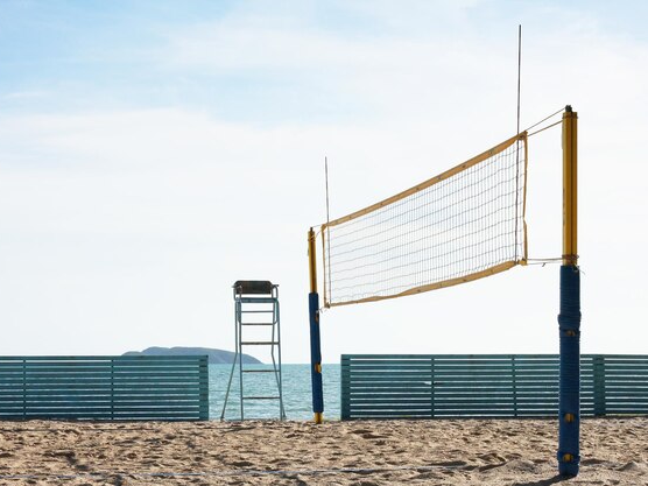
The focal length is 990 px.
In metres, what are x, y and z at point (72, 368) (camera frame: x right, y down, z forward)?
(-3.17, 1.59, 12.47)

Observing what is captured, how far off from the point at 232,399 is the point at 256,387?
70.8ft

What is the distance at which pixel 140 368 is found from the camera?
12507 millimetres

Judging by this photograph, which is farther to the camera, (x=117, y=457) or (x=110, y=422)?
(x=110, y=422)

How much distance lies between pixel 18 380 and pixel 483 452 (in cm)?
661

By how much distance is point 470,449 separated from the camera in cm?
864

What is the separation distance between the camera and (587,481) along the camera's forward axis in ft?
22.3

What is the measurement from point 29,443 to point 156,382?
3167mm

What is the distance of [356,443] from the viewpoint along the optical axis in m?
9.11

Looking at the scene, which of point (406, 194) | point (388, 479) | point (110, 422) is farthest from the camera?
point (110, 422)

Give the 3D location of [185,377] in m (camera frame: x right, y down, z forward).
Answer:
(-1.74, 1.69, 12.48)

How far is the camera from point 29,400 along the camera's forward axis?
12.4m

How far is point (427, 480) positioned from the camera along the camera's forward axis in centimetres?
690

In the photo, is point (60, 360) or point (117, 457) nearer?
point (117, 457)

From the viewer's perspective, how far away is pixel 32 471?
755 cm

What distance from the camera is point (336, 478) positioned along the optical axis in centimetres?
699

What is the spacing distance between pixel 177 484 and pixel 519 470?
2494 mm

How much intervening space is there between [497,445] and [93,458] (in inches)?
140

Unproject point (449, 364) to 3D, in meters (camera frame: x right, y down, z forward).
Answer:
(1.61, 1.56, 12.73)

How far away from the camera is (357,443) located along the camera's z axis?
9.11 meters

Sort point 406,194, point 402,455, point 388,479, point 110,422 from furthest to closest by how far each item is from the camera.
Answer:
1. point 110,422
2. point 406,194
3. point 402,455
4. point 388,479

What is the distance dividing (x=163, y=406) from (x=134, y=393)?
401mm

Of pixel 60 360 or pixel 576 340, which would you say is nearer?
pixel 576 340
